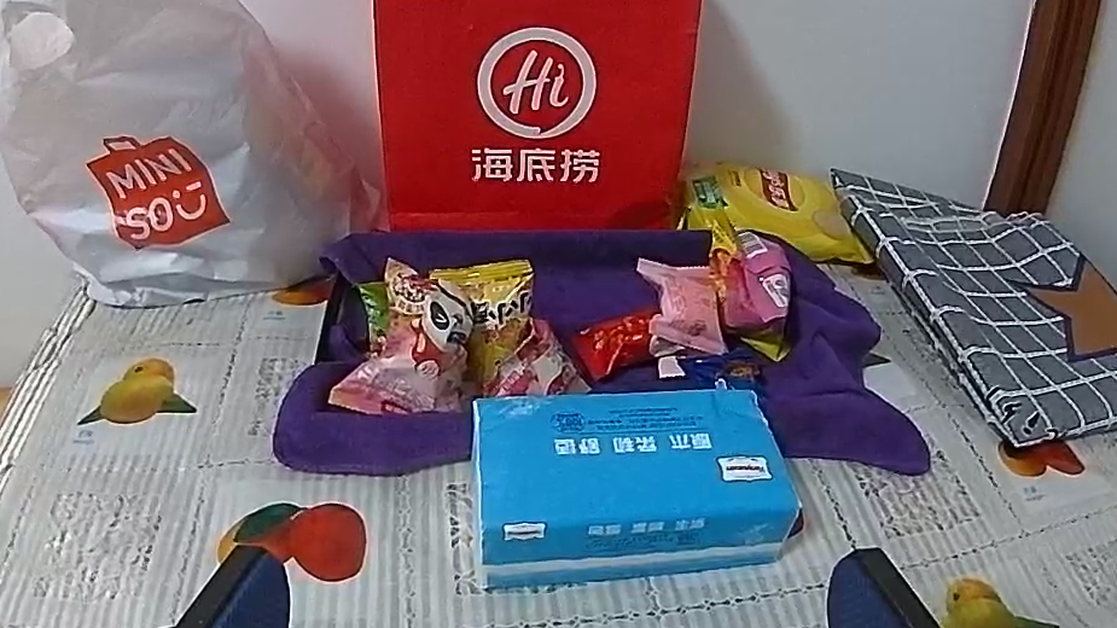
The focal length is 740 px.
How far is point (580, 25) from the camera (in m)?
0.476
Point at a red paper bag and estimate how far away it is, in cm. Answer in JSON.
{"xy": [536, 71], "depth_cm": 49.5}
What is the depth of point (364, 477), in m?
0.411
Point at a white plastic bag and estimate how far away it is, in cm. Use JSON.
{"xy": [150, 132], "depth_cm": 42.2}
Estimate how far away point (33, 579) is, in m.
0.326
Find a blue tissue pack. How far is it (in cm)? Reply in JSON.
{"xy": [633, 488], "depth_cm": 34.0}
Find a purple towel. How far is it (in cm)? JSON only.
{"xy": [838, 410], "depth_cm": 42.6}
